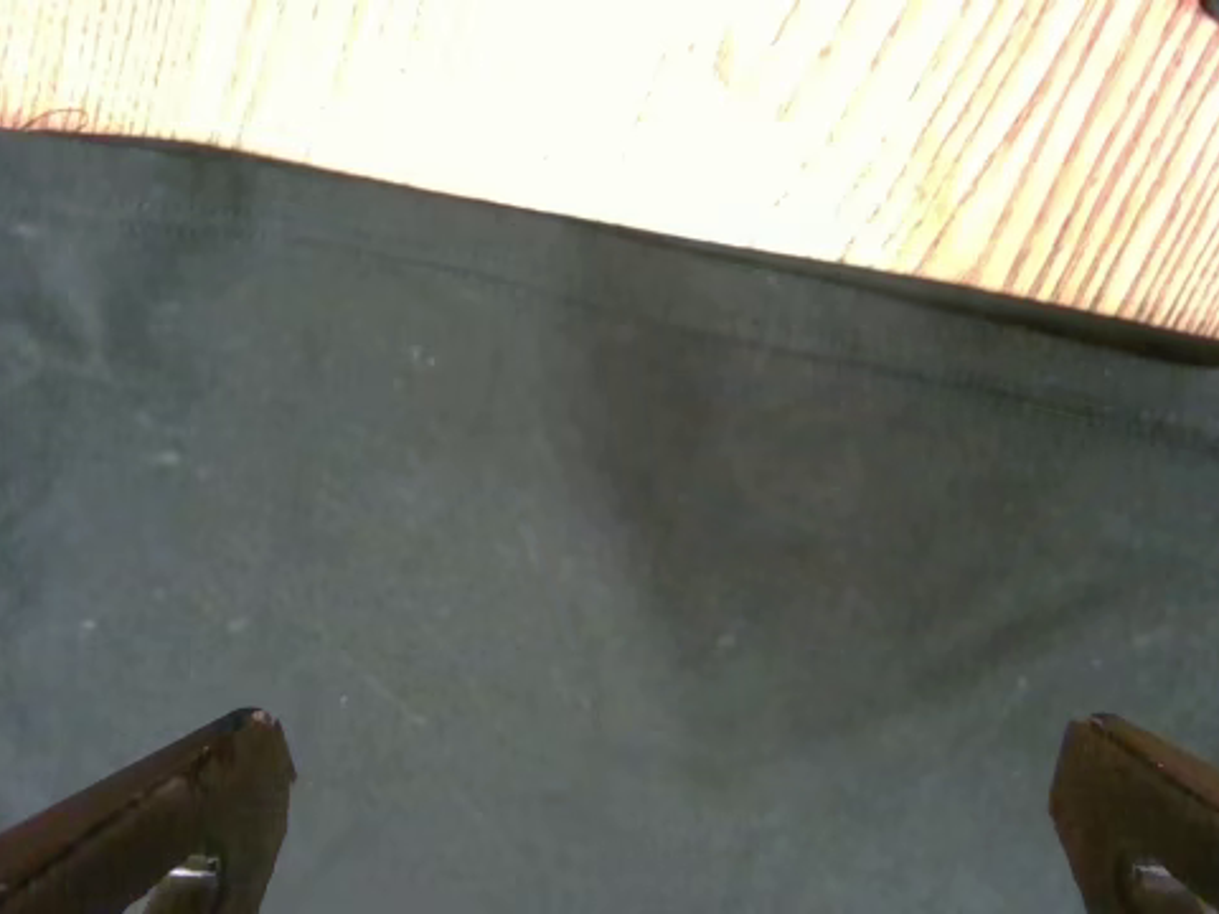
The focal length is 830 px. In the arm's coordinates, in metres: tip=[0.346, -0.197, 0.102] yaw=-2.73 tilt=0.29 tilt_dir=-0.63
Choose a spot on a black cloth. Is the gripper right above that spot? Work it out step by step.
Black cloth: at (674, 542)
Spot straight below the gripper: (741, 518)
Error right in the image ≈ -0.017 m
Error up in the image ≈ -0.007 m
Image right, in the arm's axes = (cos(yaw), sin(yaw)) = (cos(-2.73), sin(-2.73)) = (-0.916, -0.400)
Image up, in the arm's axes = (-sin(yaw), cos(yaw)) = (0.400, -0.916)
Move = error right × image right + error up × image up = -0.017 × (-0.916, -0.400) + (-0.007) × (0.400, -0.916) = (0.013, 0.013) m
New position = tip + move = (0.346, -0.197) + (0.013, 0.013) = (0.359, -0.184) m
Distance to move = √(0.013² + 0.013²) = 0.018 m
Lined up (within 0.02 m)? 0.018 < 0.02, so yes
